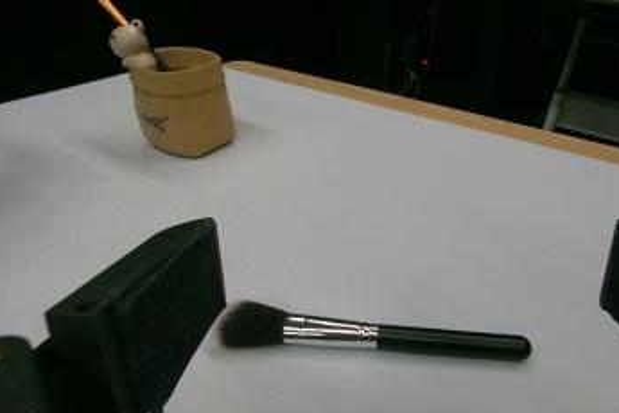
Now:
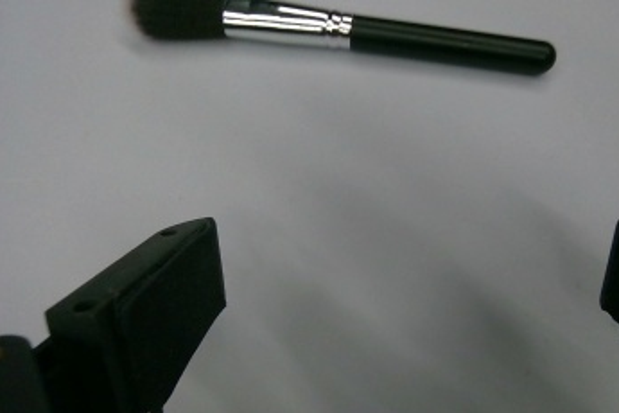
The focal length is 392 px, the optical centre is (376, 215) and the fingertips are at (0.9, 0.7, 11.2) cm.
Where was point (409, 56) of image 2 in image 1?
[421, 352]
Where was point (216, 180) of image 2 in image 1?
out of view
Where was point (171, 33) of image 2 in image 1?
[243, 343]
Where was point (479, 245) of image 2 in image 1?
out of view
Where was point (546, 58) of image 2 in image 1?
[524, 348]
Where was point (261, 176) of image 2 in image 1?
out of view
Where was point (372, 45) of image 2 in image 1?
[393, 345]
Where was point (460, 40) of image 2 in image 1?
[458, 339]
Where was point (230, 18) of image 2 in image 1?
[288, 331]
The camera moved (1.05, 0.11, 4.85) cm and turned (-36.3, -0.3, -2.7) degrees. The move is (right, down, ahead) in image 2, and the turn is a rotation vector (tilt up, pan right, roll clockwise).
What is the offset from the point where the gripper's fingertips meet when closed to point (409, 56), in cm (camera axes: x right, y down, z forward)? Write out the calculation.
In image 1: (421, 352)
Lens distortion: small
Corrected for the turn = (421, 352) rotated by (36.3, 0.3, 2.7) degrees = (422, 97)
Parallax in y = 97 - 56 = 41 px
Pixels from centre = 97 - 215 = -118 px
Depth = (focal length · move down - pixels from centre · move ahead) / parallax = (392 · 0.11 - (-118) · 4.85) / 41 = (43.12 - (-572.3)) / 41 = 615.42 / 41 = 15.0 cm
Right of the camera = (x - centre x) · depth / focal length = (409 - 376) · 15.0 / 392 = 1.3 cm
Down from the camera = (y - centre y) · depth / focal length = (56 - 215) · 15.0 / 392 = -6.1 cm
Offset = (right, down, depth) - fingertips = (1.3, -6.1, 15.0) - (0.9, 0.7, 11.2) = (0.4, -6.8, 3.8) cm
Between the fingers? no
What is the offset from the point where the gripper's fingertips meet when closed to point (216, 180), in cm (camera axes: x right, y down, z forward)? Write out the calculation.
In image 1: out of view, so can't triangulate
Depth ≈ 12.9 cm
Right of the camera = (x - centre x) · depth / focal length = (216 - 376) · 12.9 / 392 = -5.3 cm
Down from the camera = (y - centre y) · depth / focal length = (180 - 215) · 12.9 / 392 = -1.2 cm
Offset = (right, down, depth) - fingertips = (-5.3, -1.2, 12.9) - (0.9, 0.7, 11.2) = (-6.2, -1.9, 1.7) cm
Between the fingers? no
